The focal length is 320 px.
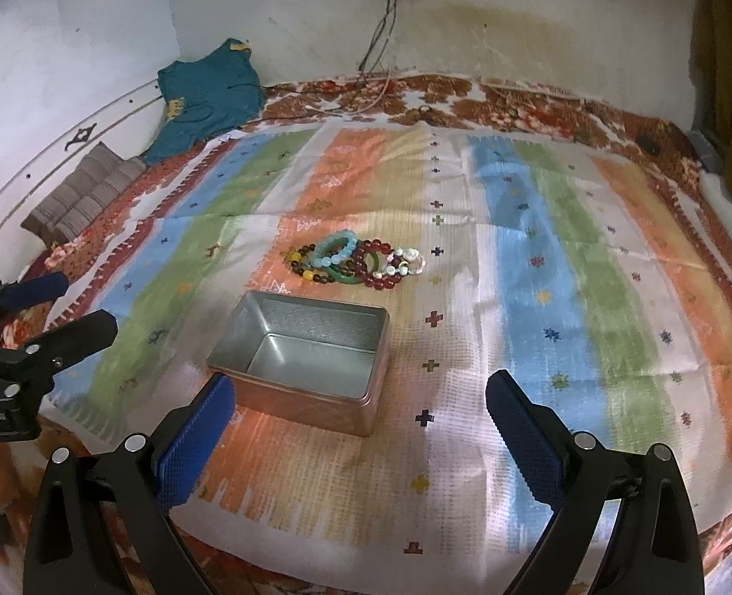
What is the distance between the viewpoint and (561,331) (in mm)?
312

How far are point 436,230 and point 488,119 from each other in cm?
56.6

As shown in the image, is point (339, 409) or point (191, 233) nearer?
point (339, 409)

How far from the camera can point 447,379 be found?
27.7 cm

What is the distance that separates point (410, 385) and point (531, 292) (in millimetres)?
197

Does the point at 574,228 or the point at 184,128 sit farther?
the point at 184,128

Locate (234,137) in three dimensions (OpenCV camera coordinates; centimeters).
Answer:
(-38.4, -46.5, 78.3)

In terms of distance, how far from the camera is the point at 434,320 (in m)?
0.332

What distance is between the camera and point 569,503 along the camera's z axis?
4.6 cm

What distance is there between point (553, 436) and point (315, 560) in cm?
20.4

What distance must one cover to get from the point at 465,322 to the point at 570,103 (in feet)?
3.176

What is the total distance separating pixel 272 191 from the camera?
542 millimetres

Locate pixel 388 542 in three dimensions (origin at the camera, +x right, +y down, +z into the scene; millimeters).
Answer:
(17, 181, 182)

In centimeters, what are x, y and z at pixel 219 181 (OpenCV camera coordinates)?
(-31.9, -24.9, 60.1)

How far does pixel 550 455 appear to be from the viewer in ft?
0.211

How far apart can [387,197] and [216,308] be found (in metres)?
0.315

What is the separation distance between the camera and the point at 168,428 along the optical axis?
0.072 meters

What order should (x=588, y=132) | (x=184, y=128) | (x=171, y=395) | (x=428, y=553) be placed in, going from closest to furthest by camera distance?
(x=428, y=553), (x=171, y=395), (x=588, y=132), (x=184, y=128)

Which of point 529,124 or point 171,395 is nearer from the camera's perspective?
point 171,395

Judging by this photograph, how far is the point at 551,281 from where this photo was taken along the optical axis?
14.15 inches

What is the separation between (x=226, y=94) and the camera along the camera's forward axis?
0.846m

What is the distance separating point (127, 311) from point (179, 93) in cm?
98.4

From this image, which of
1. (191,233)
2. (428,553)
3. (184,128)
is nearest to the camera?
(428,553)
